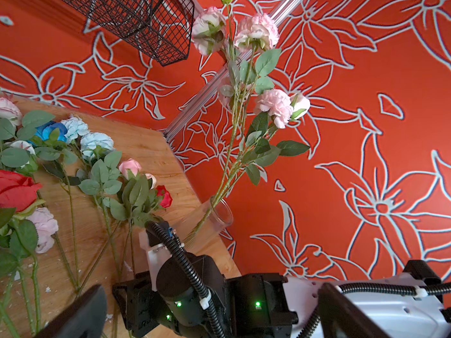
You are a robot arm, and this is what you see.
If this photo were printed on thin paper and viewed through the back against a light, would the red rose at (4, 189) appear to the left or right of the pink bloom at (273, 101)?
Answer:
right
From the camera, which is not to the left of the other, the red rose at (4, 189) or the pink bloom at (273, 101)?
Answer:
the pink bloom
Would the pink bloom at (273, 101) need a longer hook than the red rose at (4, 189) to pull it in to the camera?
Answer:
yes
